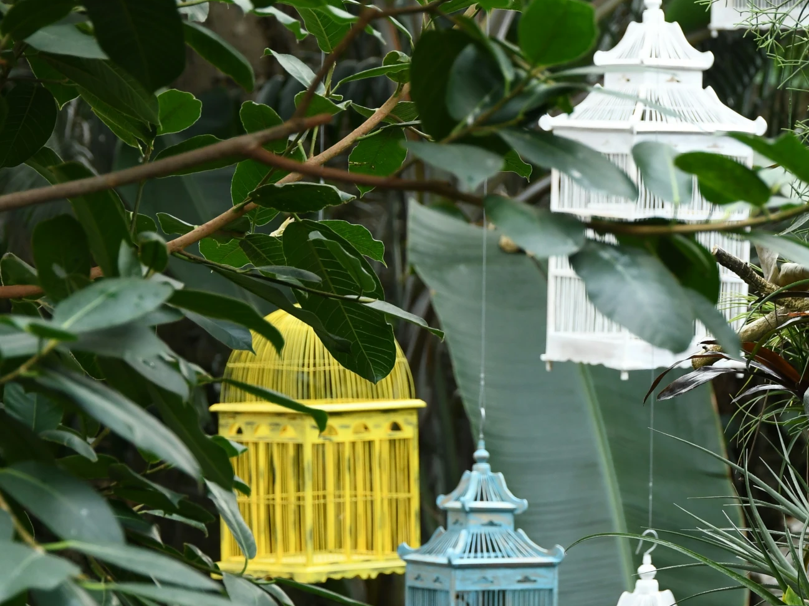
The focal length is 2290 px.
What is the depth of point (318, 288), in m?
2.145
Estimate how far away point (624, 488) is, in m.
3.706
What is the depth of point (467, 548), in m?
3.363
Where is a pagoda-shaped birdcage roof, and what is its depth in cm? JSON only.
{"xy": [653, 85], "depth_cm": 306.7}
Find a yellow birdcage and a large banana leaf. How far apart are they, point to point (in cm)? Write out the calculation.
Yellow birdcage: at (327, 468), depth ≈ 356.0 cm
Large banana leaf: at (576, 436), depth ≈ 375.3 cm
Gap across the image ≈ 39.7 cm
Depth gap = 375.3 − 356.0 = 19.3 cm
Total distance = √(gap across the image² + depth gap²) = √(39.7² + 19.3²) = 44.1 cm
